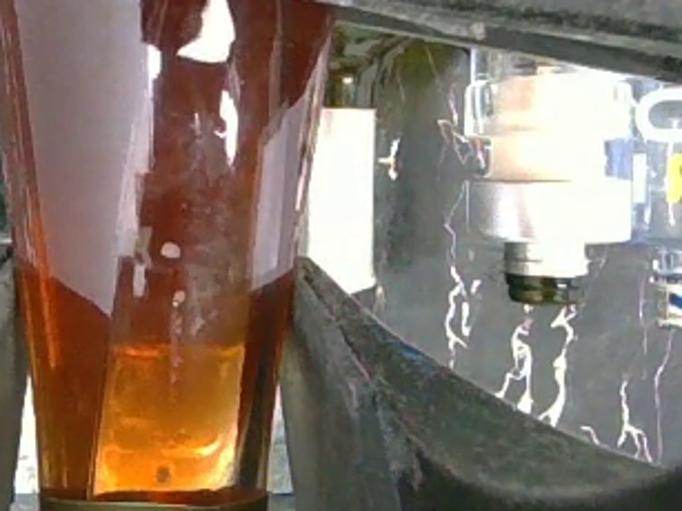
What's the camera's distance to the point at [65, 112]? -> 4.3 inches.
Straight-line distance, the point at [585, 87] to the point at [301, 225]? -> 3.9 inches.
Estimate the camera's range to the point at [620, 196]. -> 8.2 inches.
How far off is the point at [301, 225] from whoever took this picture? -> 5.1 inches.
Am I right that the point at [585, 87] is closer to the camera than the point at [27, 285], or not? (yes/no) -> No.
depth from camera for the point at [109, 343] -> 4.6 inches.
